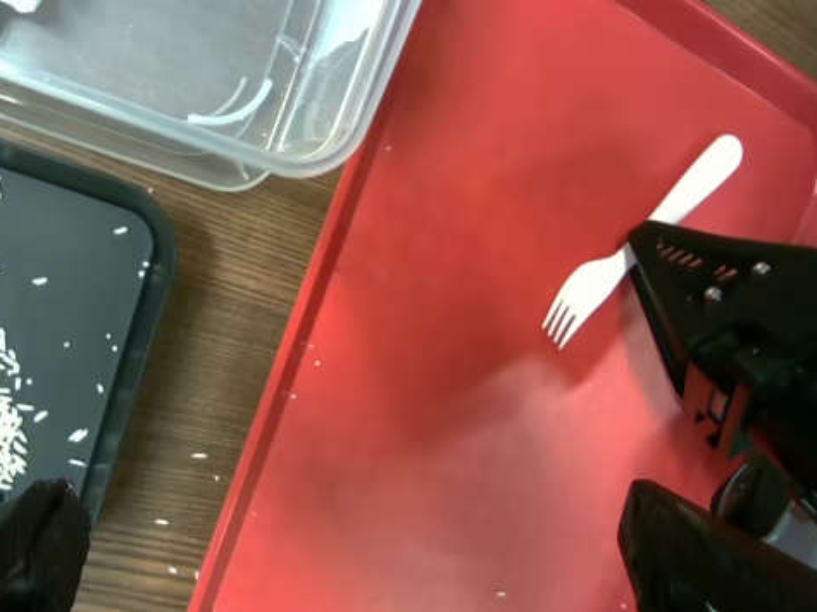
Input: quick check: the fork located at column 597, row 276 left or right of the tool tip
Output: right
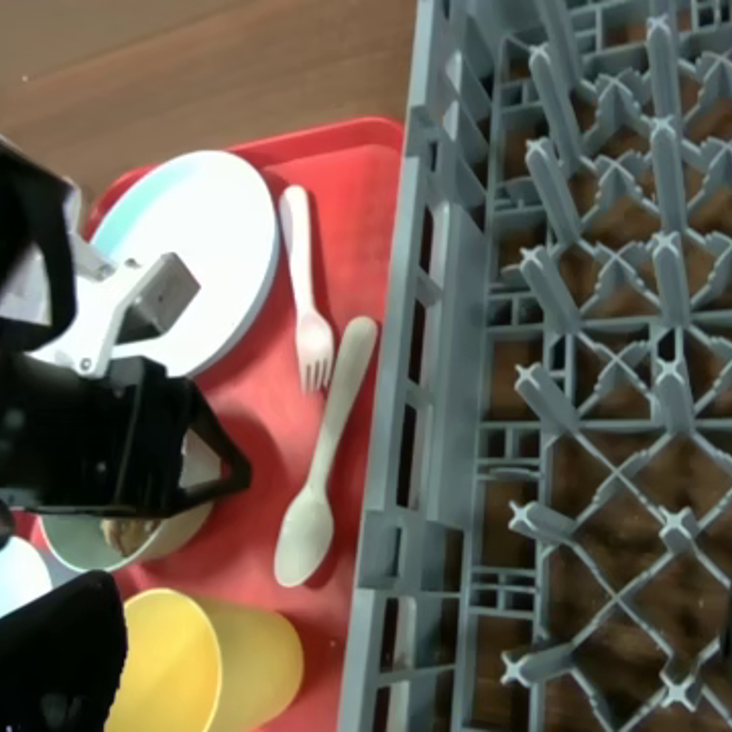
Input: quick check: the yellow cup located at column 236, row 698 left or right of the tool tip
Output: left
